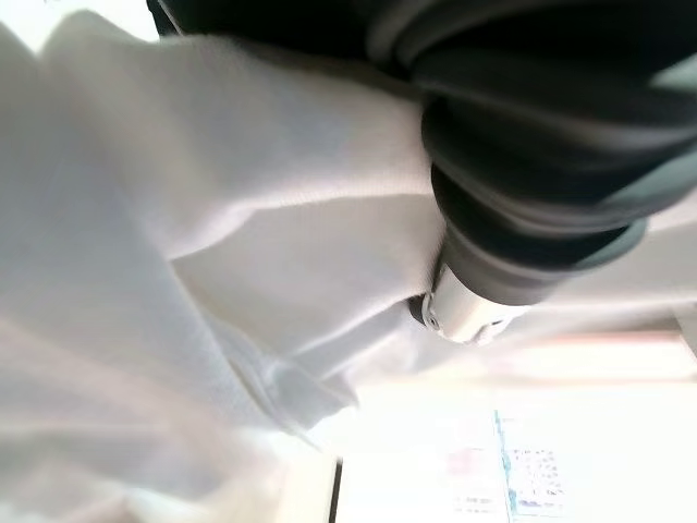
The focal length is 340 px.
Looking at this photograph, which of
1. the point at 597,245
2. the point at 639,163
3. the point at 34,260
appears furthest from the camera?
the point at 34,260

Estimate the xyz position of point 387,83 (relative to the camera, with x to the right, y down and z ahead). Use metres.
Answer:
(0.007, -0.044, 0.077)

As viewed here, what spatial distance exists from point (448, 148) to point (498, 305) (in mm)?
65

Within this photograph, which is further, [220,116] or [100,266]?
[100,266]

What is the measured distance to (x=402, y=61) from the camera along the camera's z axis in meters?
0.06

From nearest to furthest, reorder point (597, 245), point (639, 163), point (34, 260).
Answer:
point (639, 163) → point (597, 245) → point (34, 260)

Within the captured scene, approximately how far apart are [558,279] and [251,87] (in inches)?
3.67

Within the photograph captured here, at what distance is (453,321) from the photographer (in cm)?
13.0

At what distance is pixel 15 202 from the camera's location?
0.318 feet

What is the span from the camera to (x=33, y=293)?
11.0 centimetres

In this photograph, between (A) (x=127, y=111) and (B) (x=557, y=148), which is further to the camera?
(A) (x=127, y=111)

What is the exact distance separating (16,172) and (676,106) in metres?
0.14

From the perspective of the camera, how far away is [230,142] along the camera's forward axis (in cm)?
9.1

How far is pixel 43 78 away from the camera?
8.5cm

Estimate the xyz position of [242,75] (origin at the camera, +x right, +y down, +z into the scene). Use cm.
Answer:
(-2.7, -4.8, 8.0)

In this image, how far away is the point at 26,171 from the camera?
0.09m

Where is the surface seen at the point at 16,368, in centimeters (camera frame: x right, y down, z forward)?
(-12.4, 3.3, 12.4)

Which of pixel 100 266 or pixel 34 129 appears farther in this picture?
pixel 100 266

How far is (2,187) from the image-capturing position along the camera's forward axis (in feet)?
0.30

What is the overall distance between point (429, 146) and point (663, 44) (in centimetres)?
3.9

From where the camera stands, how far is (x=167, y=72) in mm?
82

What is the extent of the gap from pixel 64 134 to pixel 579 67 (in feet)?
0.39
